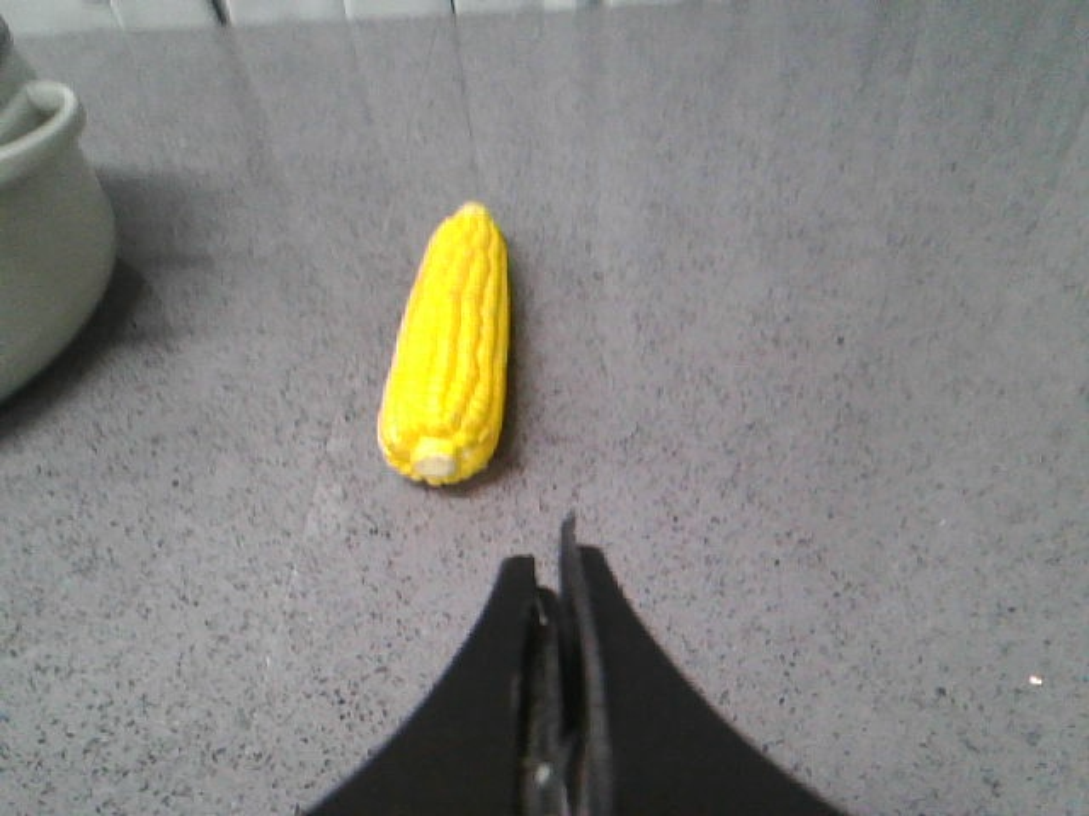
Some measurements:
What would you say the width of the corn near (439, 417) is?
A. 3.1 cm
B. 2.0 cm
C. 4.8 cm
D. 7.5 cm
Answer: C
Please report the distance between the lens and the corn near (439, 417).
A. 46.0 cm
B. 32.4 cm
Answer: B
